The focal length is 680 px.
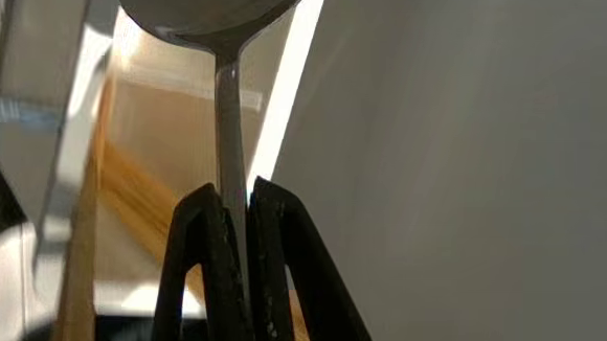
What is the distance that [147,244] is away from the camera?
0.244m

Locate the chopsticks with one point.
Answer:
(73, 294)

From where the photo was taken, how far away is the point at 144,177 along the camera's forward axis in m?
0.247

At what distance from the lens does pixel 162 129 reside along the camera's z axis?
24.9 cm

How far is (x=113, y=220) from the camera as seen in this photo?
0.245 metres

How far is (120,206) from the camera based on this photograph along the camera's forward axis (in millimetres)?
245
